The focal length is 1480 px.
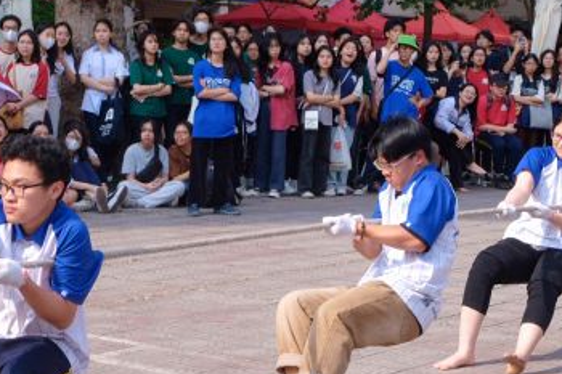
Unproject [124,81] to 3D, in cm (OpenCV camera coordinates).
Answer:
(-158, -107, 1498)

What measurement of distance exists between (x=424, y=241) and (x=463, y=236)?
6.98 meters

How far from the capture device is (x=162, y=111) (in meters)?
15.1

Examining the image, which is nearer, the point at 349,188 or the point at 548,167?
the point at 548,167

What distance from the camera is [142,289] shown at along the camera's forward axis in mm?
10026

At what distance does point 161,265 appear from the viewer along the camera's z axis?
11.1 m

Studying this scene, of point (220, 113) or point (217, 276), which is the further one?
point (220, 113)

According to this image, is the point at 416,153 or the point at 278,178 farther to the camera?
the point at 278,178

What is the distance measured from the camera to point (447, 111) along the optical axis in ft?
57.8

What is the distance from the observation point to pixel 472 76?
61.2 feet

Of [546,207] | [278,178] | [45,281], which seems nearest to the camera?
[45,281]

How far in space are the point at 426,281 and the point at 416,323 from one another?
20cm

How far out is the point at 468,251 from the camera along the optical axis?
12.6 meters

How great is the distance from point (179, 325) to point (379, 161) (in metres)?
2.41

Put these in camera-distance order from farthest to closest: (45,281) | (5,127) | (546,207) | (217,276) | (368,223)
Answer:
(5,127), (217,276), (546,207), (368,223), (45,281)

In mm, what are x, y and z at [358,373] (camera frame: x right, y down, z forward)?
(405, 969, 7711)

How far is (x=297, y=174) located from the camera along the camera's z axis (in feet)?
55.0

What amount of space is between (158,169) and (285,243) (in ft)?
8.91

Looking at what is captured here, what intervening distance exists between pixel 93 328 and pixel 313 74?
324 inches

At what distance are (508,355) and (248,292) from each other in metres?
2.63

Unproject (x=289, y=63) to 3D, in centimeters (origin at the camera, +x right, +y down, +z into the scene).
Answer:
(10, -136, 1629)

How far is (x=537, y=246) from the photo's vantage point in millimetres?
8081

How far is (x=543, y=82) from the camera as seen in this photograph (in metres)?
18.9
